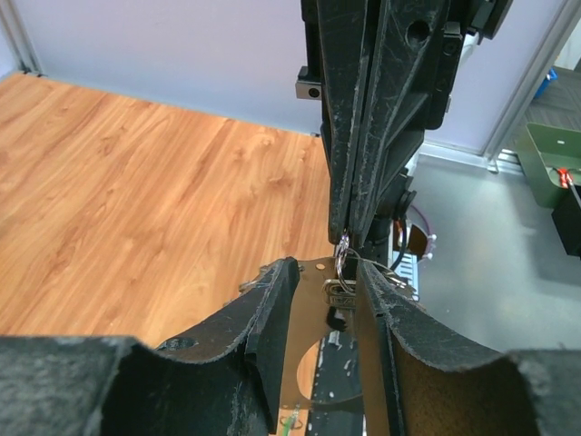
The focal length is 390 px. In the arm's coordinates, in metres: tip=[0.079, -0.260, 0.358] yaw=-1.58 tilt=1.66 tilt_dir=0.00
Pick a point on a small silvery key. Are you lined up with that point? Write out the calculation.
Small silvery key: pixel (339, 290)
Spot straight below the gripper: (313, 307)
Gap right in the picture ≈ 0.009 m
Gap up in the picture ≈ 0.001 m
Picture right, in the arm's axes = (cos(yaw), sin(yaw)) = (cos(-1.58), sin(-1.58)) = (-0.009, -1.000)
Picture up, in the arm's axes = (-sin(yaw), cos(yaw)) = (1.000, -0.009)
Move = gap right × picture right + gap up × picture up = 0.009 × (-0.009, -1.000) + 0.001 × (1.000, -0.009) = (0.001, -0.009) m
Goal = tip + move = (0.079, -0.260) + (0.001, -0.009) = (0.080, -0.269) m
Distance to move = √(0.001² + (-0.009)²) = 0.009 m
Lined up (within 0.02 m)? 0.009 < 0.02, so yes
